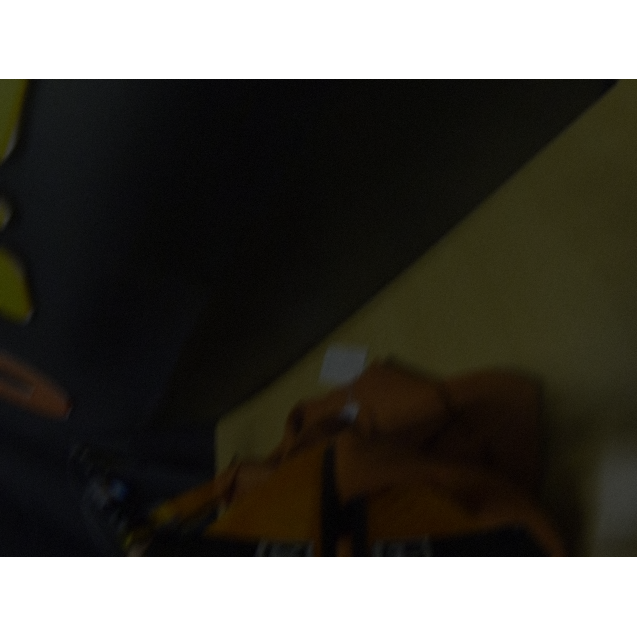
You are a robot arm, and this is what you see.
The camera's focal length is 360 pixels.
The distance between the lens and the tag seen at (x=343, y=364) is 38.4 centimetres.
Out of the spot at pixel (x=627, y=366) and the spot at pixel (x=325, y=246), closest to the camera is the spot at pixel (x=627, y=366).
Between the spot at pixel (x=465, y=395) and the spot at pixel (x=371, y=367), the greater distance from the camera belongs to the spot at pixel (x=371, y=367).
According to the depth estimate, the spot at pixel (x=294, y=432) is 40.1 centimetres from the camera.
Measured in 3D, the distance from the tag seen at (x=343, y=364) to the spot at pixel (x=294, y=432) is 11.3 centimetres.
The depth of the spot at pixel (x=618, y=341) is 14.5 centimetres.
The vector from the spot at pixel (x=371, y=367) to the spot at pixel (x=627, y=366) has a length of 22.0 centimetres.
